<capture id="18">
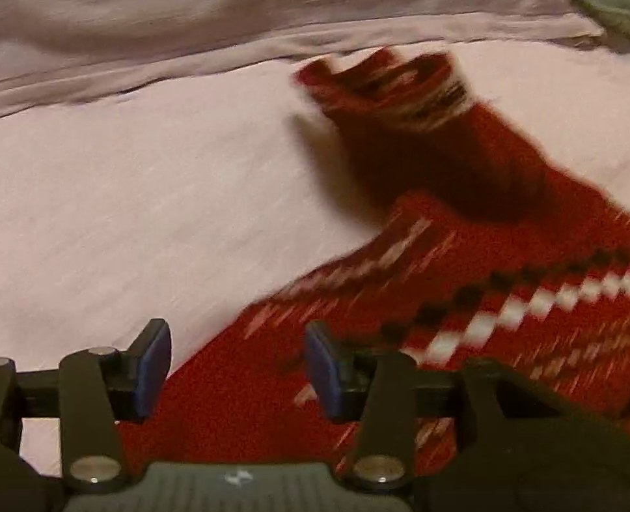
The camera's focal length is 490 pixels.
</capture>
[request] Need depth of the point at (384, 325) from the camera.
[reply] The range from the camera to the point at (384, 325) is 230 mm.
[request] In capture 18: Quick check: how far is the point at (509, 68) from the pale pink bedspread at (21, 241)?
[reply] The distance of the point at (509, 68) from the pale pink bedspread at (21, 241) is about 370 mm.
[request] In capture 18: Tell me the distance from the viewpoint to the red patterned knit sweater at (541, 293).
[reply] The distance from the camera to the red patterned knit sweater at (541, 293) comes out to 249 mm.
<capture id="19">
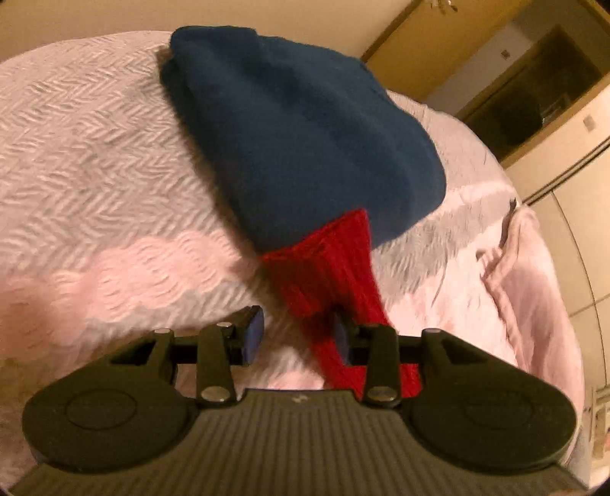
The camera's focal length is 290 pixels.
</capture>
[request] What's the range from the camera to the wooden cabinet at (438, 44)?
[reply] From the lens, the wooden cabinet at (438, 44) is about 1228 mm away.
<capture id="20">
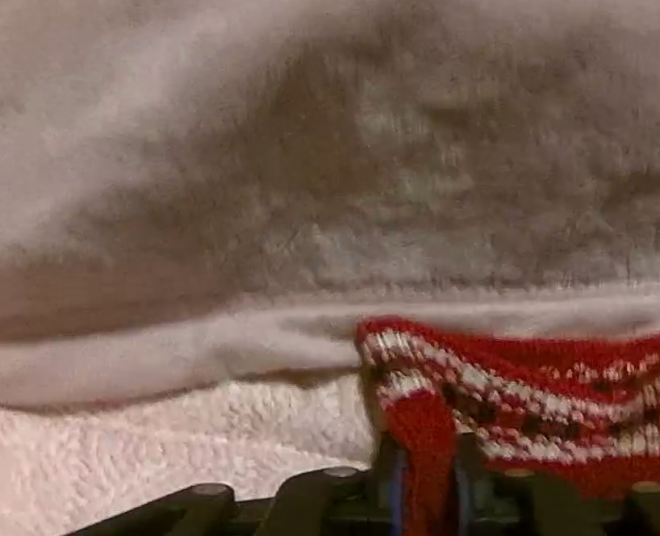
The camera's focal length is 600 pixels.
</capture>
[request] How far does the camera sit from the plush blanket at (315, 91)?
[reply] The distance from the camera to the plush blanket at (315, 91) comes out to 123 mm.
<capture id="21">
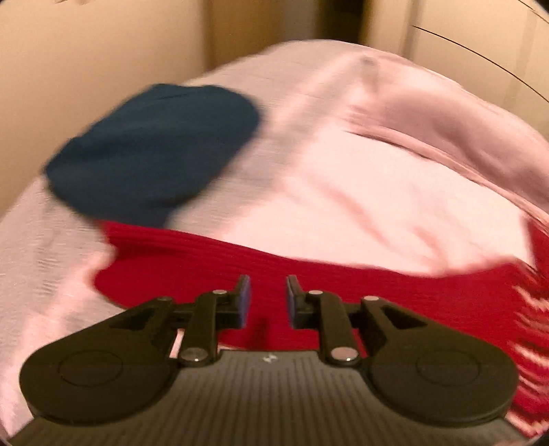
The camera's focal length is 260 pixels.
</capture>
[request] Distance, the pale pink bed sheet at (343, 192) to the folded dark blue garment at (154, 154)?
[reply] distance from the pale pink bed sheet at (343, 192) to the folded dark blue garment at (154, 154) is roughly 225 mm
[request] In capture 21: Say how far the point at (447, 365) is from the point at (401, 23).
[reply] The point at (447, 365) and the point at (401, 23) sit about 1948 mm from each other.
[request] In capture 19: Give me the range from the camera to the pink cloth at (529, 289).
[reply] Looking through the camera, the pink cloth at (529, 289) is about 380 mm away.
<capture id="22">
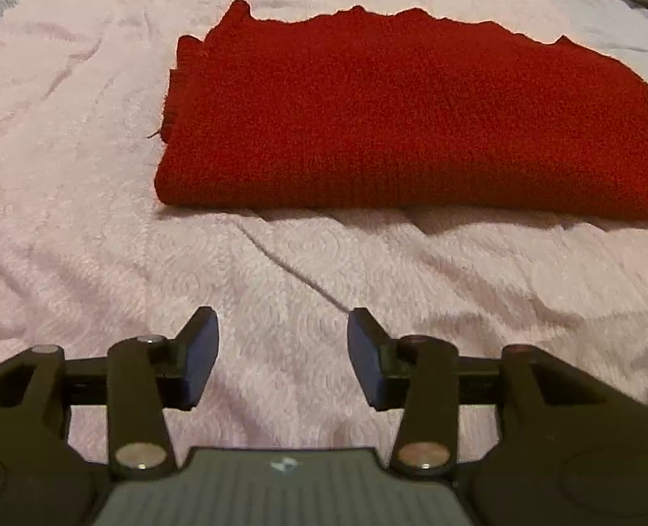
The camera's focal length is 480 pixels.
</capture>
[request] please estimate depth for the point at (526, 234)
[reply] The distance from the camera to the point at (526, 234) comes out to 264 mm.
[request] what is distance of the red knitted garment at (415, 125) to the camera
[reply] By my estimate, the red knitted garment at (415, 125) is 288 mm from the camera.
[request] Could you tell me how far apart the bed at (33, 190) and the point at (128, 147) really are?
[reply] distance from the bed at (33, 190) to the point at (128, 147) is roughly 74 mm
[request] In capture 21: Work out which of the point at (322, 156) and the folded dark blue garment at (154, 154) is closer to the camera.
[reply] Out of the point at (322, 156) and the folded dark blue garment at (154, 154), closest to the camera is the folded dark blue garment at (154, 154).
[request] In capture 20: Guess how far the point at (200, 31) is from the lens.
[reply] The point at (200, 31) is at a depth of 113 mm.
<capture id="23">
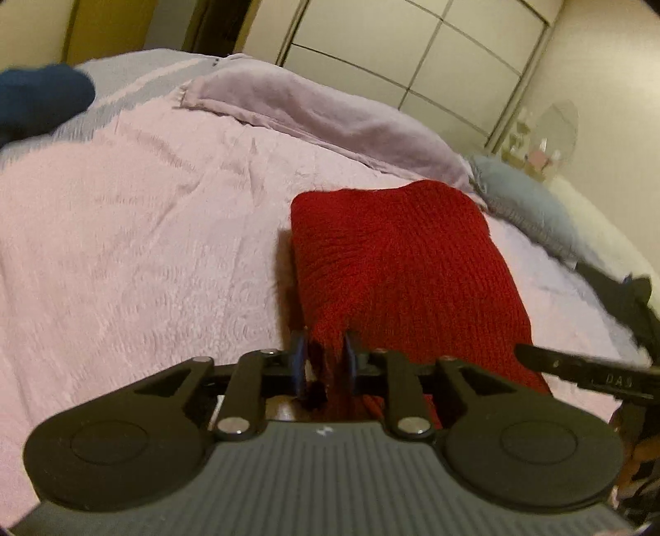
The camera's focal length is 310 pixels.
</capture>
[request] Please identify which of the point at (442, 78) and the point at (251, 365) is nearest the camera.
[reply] Between the point at (442, 78) and the point at (251, 365), the one that comes first in depth is the point at (251, 365).
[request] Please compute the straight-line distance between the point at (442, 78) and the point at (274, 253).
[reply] In the real scene, the point at (442, 78) and the point at (274, 253) are separated by 2147 mm, point to point.
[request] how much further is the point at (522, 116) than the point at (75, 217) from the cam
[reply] Depth-wise, the point at (522, 116) exceeds the point at (75, 217) by 1518 mm.
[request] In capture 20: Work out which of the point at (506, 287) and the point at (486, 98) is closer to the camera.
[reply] The point at (506, 287) and the point at (486, 98) differ in depth, and the closer of them is the point at (486, 98).
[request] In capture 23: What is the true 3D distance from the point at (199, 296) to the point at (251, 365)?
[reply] The real-world distance between the point at (199, 296) and the point at (251, 365) is approximately 109 mm.
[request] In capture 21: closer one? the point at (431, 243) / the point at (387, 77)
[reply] Comparing the point at (431, 243) with the point at (387, 77), the nearer to the camera is the point at (431, 243).
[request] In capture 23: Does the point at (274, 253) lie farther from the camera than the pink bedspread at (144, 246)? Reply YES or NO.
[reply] YES.
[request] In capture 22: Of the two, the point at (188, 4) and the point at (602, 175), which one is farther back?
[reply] Between the point at (602, 175) and the point at (188, 4), the one that lies farther from the camera is the point at (188, 4).
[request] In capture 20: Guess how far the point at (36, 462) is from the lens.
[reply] The point at (36, 462) lies at roughly 116 mm from the camera.
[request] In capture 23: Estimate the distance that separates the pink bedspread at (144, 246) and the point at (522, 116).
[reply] The real-world distance between the pink bedspread at (144, 246) and the point at (522, 116) is approximately 2418 mm.
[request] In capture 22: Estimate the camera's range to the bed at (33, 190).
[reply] Measured from the camera, the bed at (33, 190) is 269 mm away.
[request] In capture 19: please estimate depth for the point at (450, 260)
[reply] The estimated depth of the point at (450, 260) from the camera is 327 mm.
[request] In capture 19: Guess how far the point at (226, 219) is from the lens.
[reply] From where the picture was taken, the point at (226, 219) is about 150 mm away.
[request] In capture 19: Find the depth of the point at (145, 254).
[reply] The estimated depth of the point at (145, 254) from the camera is 118 mm.
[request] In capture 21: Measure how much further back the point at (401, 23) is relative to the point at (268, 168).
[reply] The depth of the point at (401, 23) minus the depth of the point at (268, 168) comes out to 834 mm.
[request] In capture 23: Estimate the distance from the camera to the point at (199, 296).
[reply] The camera depth at the point at (199, 296) is 182 mm.
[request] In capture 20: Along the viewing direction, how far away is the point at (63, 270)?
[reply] The estimated depth of the point at (63, 270) from the camera is 122 mm.
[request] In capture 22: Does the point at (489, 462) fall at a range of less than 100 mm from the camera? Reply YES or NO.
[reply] YES.
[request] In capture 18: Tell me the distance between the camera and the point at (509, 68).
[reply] In camera coordinates, the point at (509, 68) has a depth of 353 mm.
